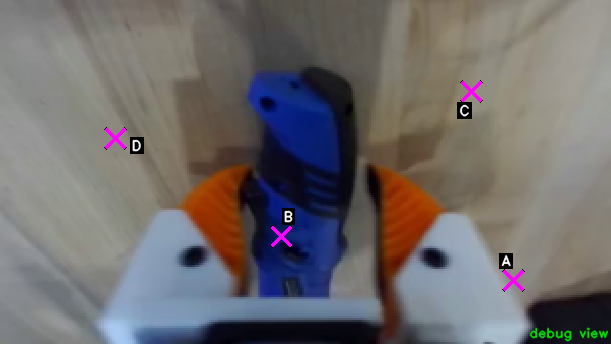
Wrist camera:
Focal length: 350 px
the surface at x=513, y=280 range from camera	29.3 centimeters
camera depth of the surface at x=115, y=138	17.4 centimeters
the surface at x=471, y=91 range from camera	17.4 centimeters
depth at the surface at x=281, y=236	18.9 centimeters
